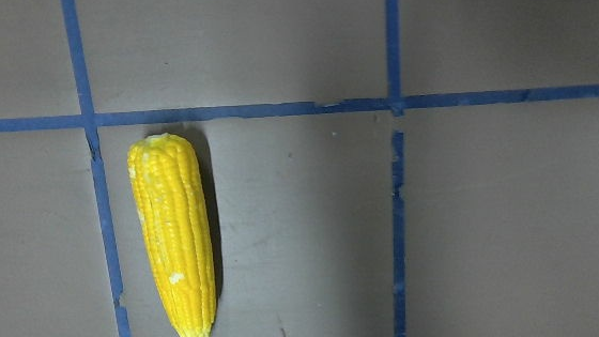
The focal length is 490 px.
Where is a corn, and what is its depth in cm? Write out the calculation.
Location: (163, 162)
Endpoints: (146, 253), (210, 239)
Apparent size = sqrt((210 - 146)^2 + (253 - 239)^2) = 66 px
Actual size: about 4.6 cm
Depth = focal length * actual size / apparent size = 490 * 4.6 / 66 = 34.2 cm
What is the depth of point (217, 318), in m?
0.40
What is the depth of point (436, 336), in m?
0.41
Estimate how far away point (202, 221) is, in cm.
35.1
